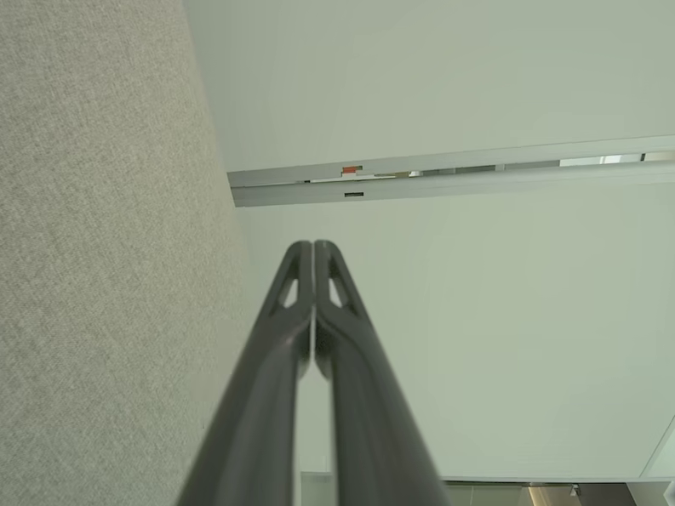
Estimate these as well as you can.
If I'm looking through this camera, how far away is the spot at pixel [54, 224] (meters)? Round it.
0.18 m

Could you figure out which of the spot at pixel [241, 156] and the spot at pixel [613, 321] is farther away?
the spot at pixel [613, 321]

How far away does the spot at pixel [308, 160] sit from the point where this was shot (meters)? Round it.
0.71 m

